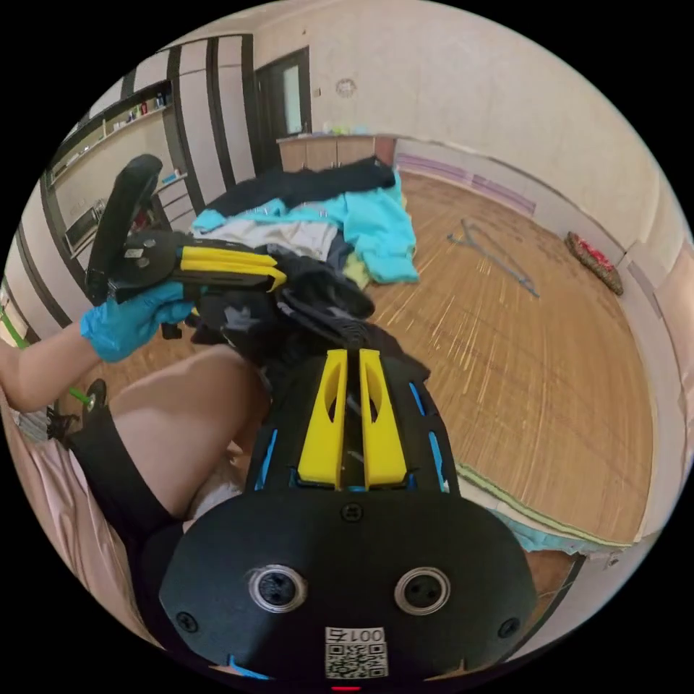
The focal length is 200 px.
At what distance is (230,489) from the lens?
239 millimetres

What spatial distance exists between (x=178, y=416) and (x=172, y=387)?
1.72 inches

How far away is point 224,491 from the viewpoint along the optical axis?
23.2 cm

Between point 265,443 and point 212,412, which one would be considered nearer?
point 265,443

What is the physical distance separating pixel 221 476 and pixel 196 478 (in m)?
0.051

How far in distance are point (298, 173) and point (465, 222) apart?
66.0cm

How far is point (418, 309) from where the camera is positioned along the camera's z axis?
1.100 ft

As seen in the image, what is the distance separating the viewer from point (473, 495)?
185mm

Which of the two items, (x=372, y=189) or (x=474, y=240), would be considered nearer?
(x=372, y=189)

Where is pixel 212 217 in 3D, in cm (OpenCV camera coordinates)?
(-41.4, -40.8, 45.1)

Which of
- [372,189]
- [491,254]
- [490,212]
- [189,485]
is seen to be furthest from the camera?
[490,212]

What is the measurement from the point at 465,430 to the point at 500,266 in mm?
514

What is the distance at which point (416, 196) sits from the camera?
0.805 metres

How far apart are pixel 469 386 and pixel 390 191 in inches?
18.42

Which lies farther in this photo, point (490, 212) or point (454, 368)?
point (490, 212)

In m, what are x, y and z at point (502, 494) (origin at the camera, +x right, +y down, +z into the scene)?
(0.193, 0.179, 0.175)

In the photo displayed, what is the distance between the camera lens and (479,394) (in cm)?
25.2

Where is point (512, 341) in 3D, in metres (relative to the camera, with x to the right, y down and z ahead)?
(0.305, -0.021, 0.311)

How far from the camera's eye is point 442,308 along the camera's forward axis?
0.341m

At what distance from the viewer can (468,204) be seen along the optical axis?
0.831m

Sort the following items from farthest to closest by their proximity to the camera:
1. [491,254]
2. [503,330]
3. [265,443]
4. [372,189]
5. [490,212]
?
[490,212]
[491,254]
[372,189]
[503,330]
[265,443]

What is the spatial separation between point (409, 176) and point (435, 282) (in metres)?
1.408

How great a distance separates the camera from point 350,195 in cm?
39.6
